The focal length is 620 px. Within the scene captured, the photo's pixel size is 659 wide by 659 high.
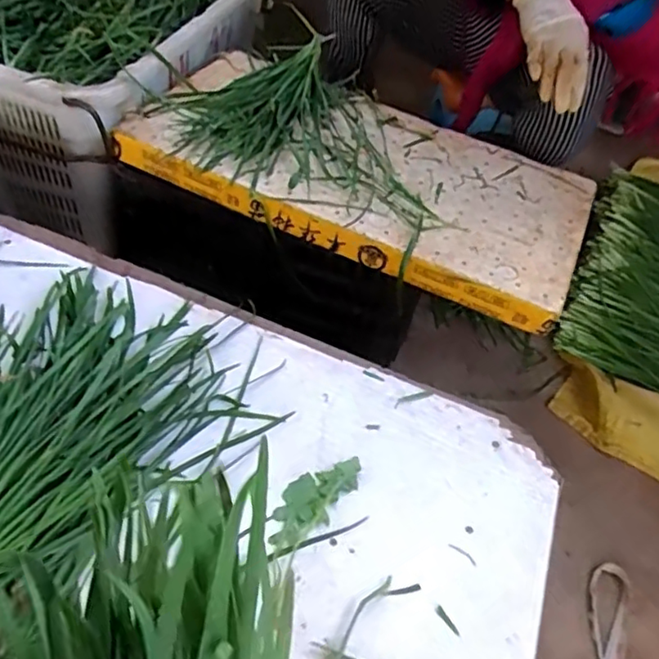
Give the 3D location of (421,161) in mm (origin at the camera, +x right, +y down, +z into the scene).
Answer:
(133, -243, 899)

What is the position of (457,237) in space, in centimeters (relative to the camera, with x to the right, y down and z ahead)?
(16.4, -11.8, 79.4)

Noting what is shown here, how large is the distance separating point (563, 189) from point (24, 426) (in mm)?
745

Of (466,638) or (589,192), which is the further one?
(589,192)

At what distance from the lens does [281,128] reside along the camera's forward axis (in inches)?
34.29

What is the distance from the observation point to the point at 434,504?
566 millimetres

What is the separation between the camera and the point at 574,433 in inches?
38.28

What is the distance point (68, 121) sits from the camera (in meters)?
0.820

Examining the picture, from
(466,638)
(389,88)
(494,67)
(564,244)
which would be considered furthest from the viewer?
(389,88)

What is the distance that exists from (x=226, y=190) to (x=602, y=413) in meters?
0.669

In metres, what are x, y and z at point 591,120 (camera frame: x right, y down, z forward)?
(0.426, -0.340, 1.010)

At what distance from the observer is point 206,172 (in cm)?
81.1

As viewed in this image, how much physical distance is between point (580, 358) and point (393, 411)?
555 mm

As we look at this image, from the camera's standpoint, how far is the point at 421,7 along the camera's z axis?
1277 millimetres

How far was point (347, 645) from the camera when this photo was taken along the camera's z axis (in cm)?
47.3

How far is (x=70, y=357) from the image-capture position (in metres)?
0.578

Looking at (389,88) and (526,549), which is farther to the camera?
(389,88)

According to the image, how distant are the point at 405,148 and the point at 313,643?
68.8 centimetres

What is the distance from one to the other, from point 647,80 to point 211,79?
2.423 ft

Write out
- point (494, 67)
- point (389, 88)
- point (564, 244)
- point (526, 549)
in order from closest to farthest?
1. point (526, 549)
2. point (564, 244)
3. point (494, 67)
4. point (389, 88)

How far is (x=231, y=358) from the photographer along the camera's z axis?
2.071 feet

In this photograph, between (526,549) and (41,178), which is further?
(41,178)

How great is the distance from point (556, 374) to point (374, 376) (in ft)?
1.695
